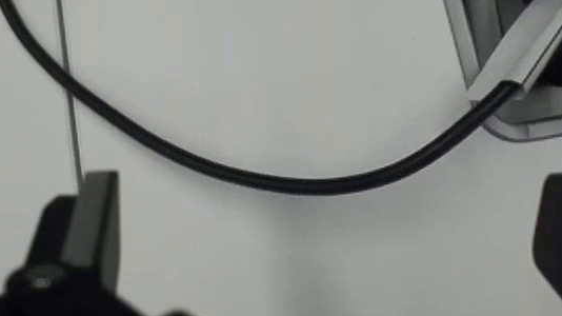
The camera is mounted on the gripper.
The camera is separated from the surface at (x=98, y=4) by 366 millimetres.
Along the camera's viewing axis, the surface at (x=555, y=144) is 344 millimetres out.
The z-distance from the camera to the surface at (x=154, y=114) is 355 millimetres.
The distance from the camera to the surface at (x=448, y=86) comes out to 350 millimetres.
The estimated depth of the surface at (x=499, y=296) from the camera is 334 millimetres.
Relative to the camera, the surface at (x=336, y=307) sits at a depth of 336 millimetres.
